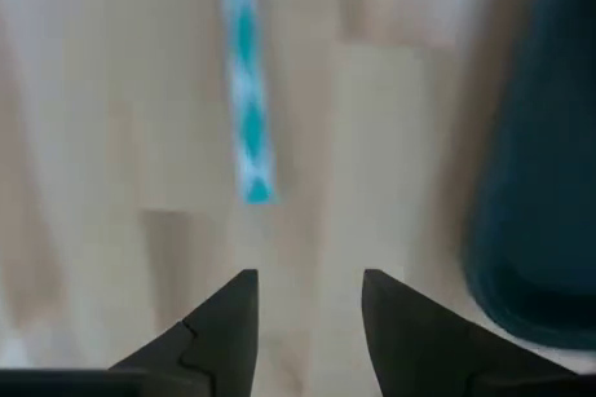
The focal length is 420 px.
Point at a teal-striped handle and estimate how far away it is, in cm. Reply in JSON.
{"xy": [247, 93], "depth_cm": 16.9}
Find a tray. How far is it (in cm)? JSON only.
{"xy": [579, 198], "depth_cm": 17.9}
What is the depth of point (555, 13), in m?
0.143
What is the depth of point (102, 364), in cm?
25.1
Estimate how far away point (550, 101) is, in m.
0.158
